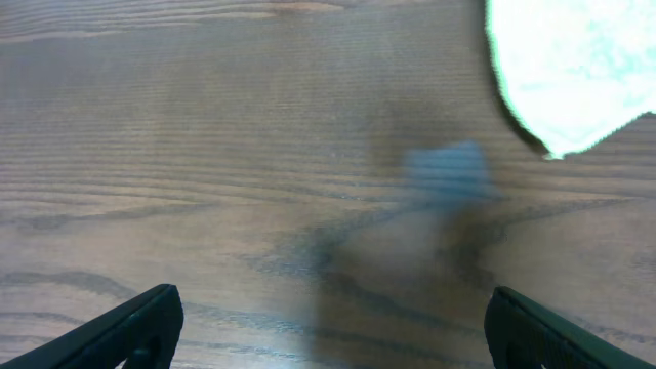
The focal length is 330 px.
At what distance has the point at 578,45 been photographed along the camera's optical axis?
23.3cm

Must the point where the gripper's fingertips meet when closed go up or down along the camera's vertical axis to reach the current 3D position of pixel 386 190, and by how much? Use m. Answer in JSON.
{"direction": "up", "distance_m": 0.031}

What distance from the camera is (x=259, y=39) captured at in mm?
287

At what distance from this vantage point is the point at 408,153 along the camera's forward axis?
0.724 feet

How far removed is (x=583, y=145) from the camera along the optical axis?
0.204 m

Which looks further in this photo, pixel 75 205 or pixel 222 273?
pixel 75 205

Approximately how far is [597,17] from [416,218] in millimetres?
206

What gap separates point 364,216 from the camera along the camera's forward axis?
0.683 ft

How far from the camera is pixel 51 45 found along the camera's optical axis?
0.332 meters

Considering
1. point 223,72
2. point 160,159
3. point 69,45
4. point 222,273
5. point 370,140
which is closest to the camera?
point 222,273

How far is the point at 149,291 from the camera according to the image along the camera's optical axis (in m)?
0.085

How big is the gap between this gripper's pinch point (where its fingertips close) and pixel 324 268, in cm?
10.6

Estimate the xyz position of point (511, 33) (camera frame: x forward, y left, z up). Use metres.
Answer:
(0.246, -0.136, 0.113)

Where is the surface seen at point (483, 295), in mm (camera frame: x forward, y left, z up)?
(180, -83, -60)

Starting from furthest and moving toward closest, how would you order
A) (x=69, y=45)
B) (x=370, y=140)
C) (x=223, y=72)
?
(x=69, y=45) → (x=223, y=72) → (x=370, y=140)

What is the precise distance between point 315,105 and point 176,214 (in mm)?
126

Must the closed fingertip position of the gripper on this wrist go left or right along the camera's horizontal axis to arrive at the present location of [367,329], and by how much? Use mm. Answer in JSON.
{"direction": "right", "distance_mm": 21}

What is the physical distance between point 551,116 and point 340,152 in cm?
13.9

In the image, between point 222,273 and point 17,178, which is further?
point 17,178

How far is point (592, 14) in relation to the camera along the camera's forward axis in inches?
9.54

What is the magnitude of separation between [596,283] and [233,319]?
0.659 ft

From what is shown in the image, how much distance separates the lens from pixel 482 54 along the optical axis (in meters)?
0.244

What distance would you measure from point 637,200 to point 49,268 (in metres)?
0.375

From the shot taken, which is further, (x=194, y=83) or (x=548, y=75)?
(x=194, y=83)

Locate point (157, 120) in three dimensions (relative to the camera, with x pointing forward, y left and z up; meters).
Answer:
(0.268, 0.140, 0.052)

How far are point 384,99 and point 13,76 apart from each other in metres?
0.359

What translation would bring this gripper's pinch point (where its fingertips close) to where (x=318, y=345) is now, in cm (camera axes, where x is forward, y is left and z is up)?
(8.8, 0.6, -5.5)
